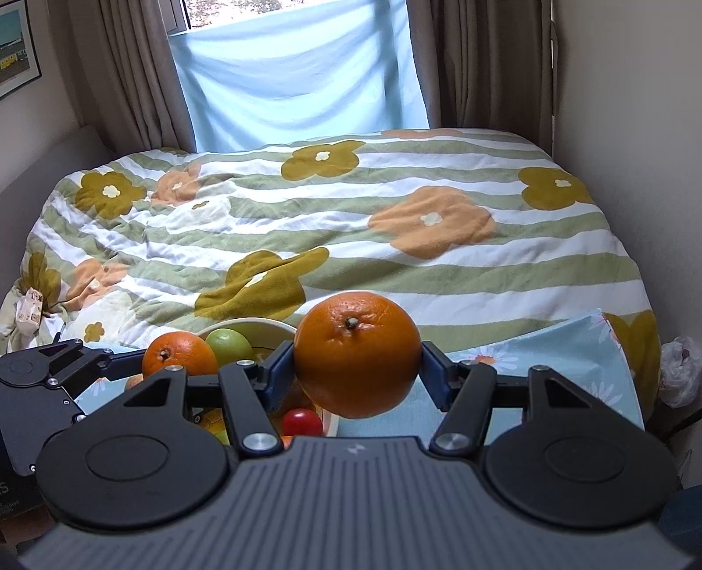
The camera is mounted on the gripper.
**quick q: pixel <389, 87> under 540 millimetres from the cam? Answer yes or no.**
no

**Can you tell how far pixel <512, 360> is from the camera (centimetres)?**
That's 28.8 centimetres.

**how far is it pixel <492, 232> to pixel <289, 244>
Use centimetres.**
It comes to 45.9 centimetres.

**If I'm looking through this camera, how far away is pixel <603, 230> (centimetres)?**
It's 56.0 centimetres away.

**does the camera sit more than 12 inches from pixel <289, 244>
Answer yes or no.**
yes

